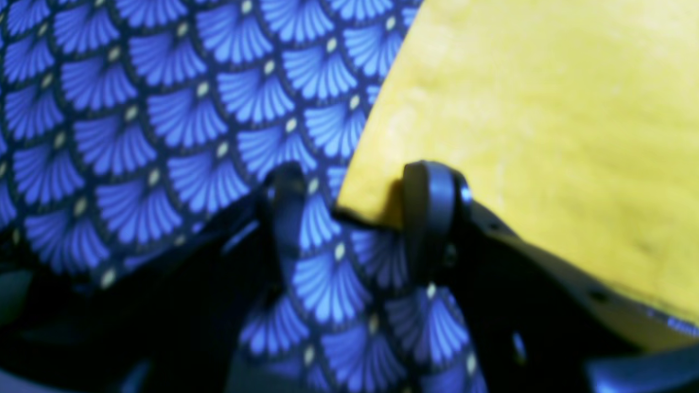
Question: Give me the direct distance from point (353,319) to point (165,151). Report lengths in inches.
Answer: Close to 3.8 inches.

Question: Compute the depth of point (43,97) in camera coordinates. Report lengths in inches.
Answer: The depth is 4.7 inches.

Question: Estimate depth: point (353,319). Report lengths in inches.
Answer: It's roughly 4.3 inches from the lens.

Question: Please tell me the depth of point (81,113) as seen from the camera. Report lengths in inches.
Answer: 4.6 inches or so.

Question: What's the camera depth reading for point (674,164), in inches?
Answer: Estimated at 4.9 inches.

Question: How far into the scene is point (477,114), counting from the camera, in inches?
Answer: Roughly 4.9 inches.

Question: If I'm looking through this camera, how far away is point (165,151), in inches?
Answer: I'd estimate 4.6 inches.

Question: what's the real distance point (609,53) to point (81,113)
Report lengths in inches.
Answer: About 8.8 inches apart.

